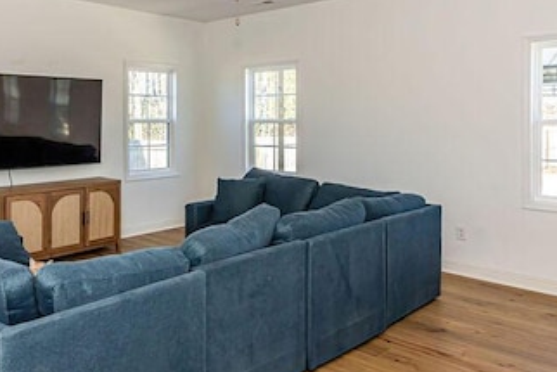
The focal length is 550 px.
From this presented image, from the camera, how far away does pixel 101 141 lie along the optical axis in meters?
5.99

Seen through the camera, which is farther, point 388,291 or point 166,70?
point 166,70

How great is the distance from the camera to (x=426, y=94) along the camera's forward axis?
553 cm

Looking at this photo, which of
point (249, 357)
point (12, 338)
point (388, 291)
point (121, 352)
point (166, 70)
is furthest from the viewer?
point (166, 70)

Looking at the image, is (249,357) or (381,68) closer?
(249,357)

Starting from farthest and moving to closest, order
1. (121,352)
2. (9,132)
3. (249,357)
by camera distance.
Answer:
(9,132)
(249,357)
(121,352)

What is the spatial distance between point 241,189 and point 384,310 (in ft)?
6.32

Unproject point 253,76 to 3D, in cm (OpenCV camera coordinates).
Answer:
(-34, -138, 692)

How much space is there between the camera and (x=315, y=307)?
3240 millimetres

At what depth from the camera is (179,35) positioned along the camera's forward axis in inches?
270

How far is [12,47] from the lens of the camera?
5.07 m

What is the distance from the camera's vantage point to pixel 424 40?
5480 millimetres

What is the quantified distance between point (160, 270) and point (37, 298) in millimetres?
530

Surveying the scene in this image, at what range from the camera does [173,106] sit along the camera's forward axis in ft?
22.6

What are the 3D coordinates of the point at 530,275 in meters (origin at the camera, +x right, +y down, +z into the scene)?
(2.04, 0.73, 5.12)

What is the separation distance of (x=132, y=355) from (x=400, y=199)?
2695mm

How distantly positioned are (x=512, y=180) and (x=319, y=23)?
253cm

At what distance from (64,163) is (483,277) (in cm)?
413

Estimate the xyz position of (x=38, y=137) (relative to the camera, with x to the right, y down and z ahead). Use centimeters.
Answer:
(-241, -48, 521)

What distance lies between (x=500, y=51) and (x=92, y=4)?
4070 mm

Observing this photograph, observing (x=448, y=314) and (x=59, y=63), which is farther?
(x=59, y=63)

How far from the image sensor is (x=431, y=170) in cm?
556

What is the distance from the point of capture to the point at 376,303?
3798 mm
